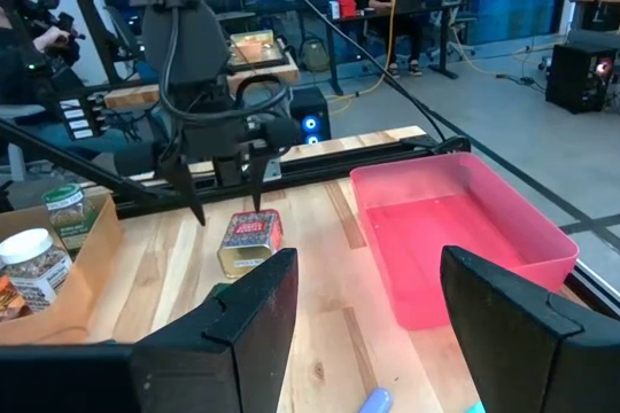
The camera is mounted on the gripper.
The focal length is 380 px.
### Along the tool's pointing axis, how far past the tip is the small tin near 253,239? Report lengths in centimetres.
31.8cm

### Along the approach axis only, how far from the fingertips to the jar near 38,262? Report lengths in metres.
0.245m

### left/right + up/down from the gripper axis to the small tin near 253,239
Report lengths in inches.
left: 4.8in and down: 5.5in

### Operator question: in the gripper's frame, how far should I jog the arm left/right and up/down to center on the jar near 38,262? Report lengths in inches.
left: 13.0in and down: 5.2in

